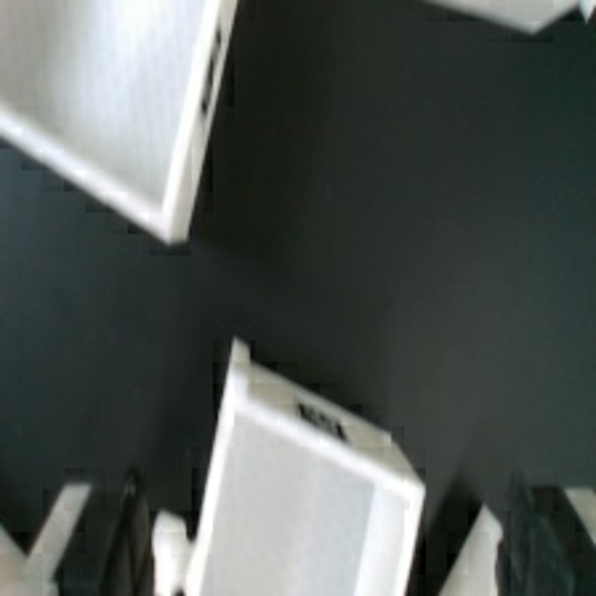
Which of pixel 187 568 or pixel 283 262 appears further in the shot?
pixel 283 262

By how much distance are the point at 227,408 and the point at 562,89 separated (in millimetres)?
194

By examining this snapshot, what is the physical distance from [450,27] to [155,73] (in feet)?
0.469

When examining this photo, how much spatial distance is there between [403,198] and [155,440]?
13.7 centimetres

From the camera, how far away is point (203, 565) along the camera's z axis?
16.3cm

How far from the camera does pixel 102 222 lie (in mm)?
192

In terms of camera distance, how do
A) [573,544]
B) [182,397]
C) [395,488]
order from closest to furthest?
[573,544] → [395,488] → [182,397]

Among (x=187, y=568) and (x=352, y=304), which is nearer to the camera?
(x=187, y=568)

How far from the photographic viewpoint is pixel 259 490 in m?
0.204

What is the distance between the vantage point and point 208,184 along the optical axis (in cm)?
19.8

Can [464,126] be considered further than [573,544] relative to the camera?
Yes

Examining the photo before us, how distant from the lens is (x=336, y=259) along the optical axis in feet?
0.680

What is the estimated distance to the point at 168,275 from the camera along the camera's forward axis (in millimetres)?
197

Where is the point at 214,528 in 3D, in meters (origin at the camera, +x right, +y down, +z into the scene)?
(-0.042, 0.063, 0.201)

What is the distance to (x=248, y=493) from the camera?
203mm

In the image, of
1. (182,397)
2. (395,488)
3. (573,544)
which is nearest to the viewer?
(573,544)

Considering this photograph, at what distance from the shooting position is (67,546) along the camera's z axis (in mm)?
69

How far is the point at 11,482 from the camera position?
0.192m

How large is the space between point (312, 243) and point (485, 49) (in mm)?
104

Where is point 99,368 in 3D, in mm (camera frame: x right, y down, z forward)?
(-93, 20, 195)

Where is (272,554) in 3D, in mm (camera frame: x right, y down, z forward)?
(-14, 72, 206)

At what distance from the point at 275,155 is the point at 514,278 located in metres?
0.130
